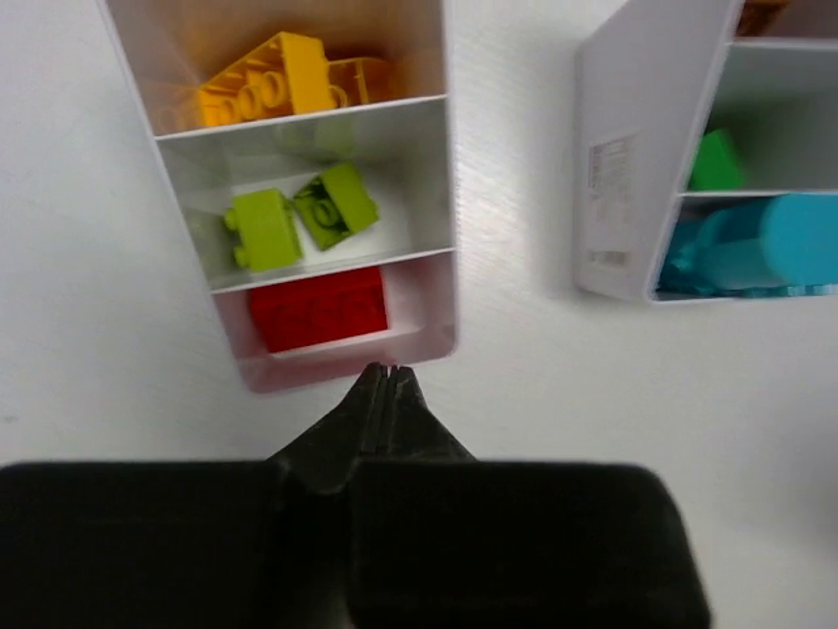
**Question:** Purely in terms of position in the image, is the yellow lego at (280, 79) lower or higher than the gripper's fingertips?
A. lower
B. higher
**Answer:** B

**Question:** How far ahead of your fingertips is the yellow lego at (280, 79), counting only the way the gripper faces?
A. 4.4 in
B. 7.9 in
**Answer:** A

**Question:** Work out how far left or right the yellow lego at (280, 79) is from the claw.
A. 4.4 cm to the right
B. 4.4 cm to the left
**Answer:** B

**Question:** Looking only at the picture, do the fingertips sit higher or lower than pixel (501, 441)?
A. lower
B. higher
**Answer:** B

